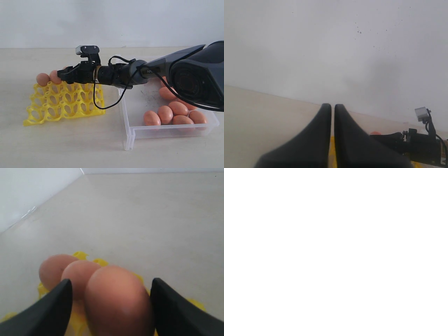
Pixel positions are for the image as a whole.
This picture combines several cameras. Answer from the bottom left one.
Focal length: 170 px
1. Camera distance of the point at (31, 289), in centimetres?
27.6cm
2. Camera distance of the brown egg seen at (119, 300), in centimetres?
9.1cm
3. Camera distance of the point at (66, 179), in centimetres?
66.3cm
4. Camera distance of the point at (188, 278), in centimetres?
16.9cm
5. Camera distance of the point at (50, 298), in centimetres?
9.0cm
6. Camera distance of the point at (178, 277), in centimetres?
17.5cm
